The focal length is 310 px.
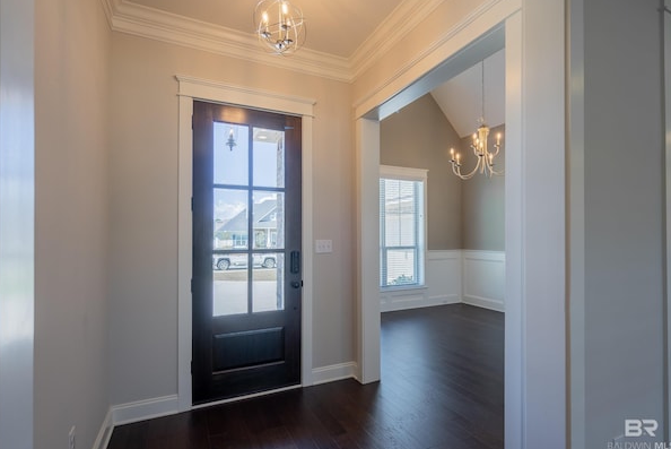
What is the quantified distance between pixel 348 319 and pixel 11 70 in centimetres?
273

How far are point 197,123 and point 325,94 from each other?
1182 millimetres

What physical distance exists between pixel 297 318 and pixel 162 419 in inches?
46.8

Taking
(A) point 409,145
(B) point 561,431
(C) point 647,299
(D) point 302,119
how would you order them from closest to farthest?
1. (B) point 561,431
2. (C) point 647,299
3. (D) point 302,119
4. (A) point 409,145

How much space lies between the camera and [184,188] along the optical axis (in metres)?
2.40

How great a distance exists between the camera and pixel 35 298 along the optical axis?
42.1 inches

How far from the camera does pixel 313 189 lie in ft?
9.32

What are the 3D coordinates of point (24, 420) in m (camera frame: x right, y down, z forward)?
(-0.70, 0.44, 0.71)

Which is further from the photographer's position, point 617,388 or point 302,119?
point 302,119

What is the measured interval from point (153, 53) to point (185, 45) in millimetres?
248

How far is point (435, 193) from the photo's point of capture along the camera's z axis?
5.93 meters

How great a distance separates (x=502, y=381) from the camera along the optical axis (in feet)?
9.15

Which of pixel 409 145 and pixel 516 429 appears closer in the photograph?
pixel 516 429

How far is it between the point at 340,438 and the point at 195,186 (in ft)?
6.77

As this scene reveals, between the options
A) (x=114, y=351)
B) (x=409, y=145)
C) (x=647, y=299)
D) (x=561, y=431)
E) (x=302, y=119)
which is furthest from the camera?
(x=409, y=145)

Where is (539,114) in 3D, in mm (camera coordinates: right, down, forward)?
(874, -469, 1342)

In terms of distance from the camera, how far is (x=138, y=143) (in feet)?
7.52

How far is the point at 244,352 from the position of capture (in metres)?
2.57

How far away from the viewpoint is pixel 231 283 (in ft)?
8.32

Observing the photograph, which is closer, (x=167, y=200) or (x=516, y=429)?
(x=516, y=429)

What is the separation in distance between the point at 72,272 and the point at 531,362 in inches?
82.6

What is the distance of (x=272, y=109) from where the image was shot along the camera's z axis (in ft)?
8.85

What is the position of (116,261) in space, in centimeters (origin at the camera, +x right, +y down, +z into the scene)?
(-152, 26, 221)
